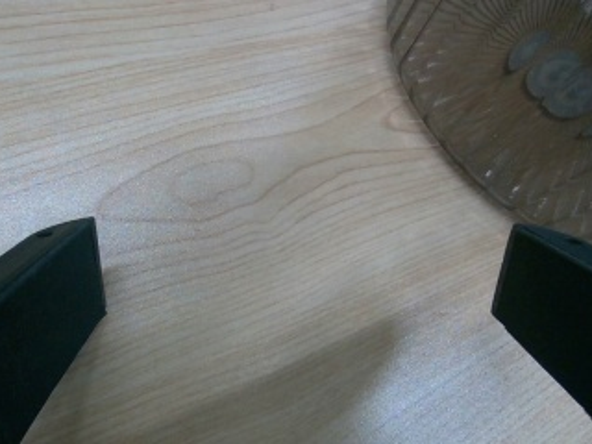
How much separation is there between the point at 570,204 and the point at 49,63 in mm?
161

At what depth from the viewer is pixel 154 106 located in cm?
11.7

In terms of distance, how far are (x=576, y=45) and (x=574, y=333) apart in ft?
0.24

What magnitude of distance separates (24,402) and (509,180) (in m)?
0.14

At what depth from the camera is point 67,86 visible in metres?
0.11

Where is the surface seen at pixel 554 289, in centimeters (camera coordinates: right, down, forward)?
(4.8, 1.3, 7.9)

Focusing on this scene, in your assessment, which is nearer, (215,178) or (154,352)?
(154,352)

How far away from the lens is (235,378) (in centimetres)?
9.5

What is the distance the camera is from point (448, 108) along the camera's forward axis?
0.456ft

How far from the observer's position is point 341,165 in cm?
12.9

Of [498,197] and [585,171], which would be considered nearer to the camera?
[585,171]

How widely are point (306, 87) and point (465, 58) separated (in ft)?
0.16

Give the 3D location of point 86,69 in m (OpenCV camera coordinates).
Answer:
(-0.063, -0.046, 0.115)

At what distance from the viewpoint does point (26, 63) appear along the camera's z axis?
11.0 cm

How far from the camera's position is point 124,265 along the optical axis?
0.10m

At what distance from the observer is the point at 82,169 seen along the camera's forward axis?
10.3cm

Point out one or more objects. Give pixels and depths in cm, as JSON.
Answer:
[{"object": "bin", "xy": [537, 102], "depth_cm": 11.7}]

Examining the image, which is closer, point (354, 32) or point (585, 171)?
point (585, 171)
